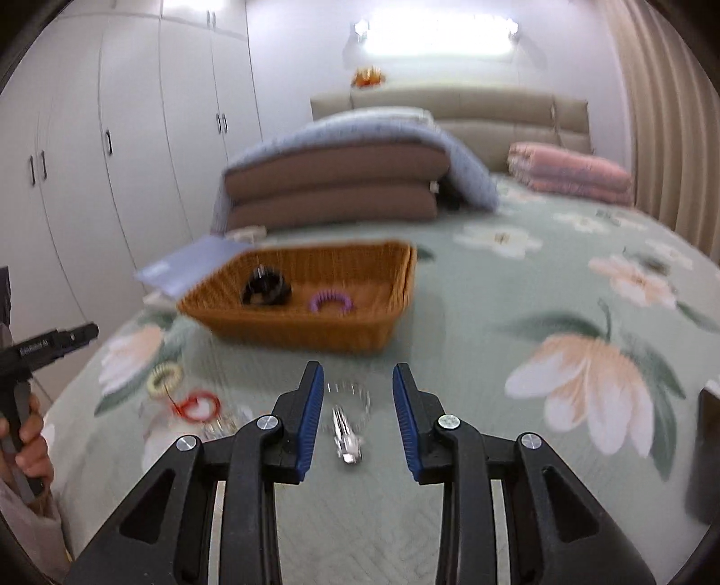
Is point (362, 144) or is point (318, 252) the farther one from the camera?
point (362, 144)

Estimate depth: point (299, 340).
10.8 inches

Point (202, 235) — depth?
53.2 inches

